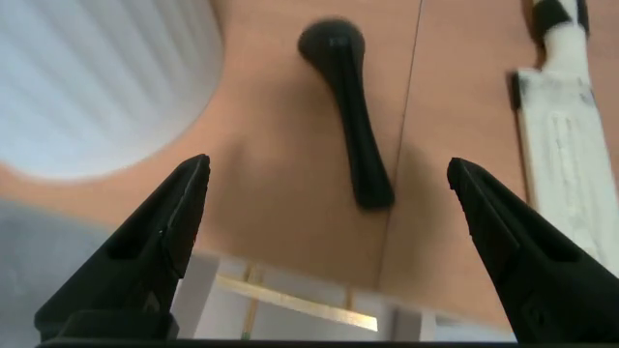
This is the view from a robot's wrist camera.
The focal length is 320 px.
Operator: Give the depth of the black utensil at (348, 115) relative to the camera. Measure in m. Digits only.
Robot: 0.184
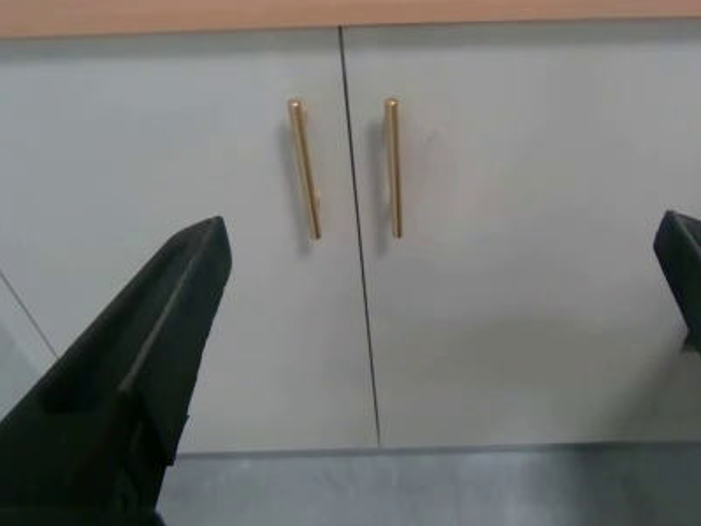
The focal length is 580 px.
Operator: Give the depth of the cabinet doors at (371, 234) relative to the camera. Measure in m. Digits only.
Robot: 0.593
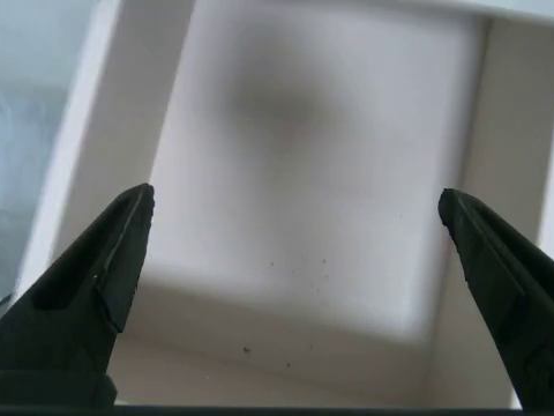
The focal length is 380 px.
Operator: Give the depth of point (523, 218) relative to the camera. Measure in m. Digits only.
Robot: 0.252
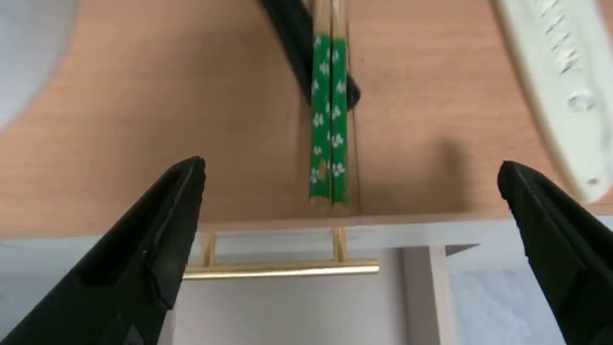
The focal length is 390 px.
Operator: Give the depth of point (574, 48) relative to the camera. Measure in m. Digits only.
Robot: 0.151
